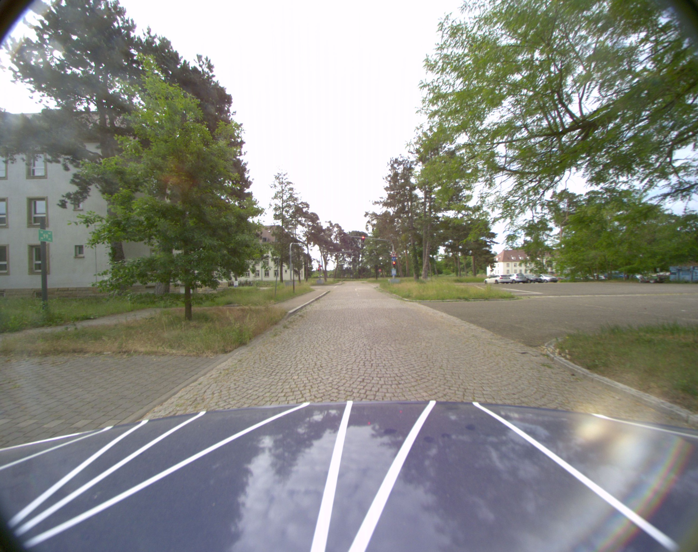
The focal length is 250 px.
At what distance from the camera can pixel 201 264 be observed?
273 inches

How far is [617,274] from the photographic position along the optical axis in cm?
3041

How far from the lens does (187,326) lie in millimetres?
7475

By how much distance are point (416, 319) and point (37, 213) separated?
28581 millimetres

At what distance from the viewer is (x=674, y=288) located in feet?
69.4

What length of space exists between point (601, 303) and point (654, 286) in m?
18.6

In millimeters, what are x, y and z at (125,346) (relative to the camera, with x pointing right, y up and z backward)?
(-5284, -1590, -5755)

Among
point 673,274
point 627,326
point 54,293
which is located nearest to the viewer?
point 627,326

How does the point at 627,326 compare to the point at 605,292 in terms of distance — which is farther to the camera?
the point at 605,292

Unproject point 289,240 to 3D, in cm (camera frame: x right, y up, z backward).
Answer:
(-1210, 771, -4883)

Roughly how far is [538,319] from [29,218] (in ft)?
105

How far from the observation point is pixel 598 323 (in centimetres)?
807

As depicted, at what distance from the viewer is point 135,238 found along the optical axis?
7.75 meters

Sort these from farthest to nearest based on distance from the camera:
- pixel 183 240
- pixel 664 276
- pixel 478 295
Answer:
1. pixel 664 276
2. pixel 478 295
3. pixel 183 240

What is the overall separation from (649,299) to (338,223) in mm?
69771

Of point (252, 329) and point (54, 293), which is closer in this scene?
point (252, 329)

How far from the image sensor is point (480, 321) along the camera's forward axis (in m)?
8.89

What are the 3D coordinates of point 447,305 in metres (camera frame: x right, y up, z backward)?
(5.47, -1.49, -13.81)

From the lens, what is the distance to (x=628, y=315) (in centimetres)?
945

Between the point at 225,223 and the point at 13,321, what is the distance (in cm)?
680

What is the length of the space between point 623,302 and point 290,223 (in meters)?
46.6

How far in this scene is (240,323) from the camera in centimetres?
751

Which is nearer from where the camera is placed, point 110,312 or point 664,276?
point 110,312
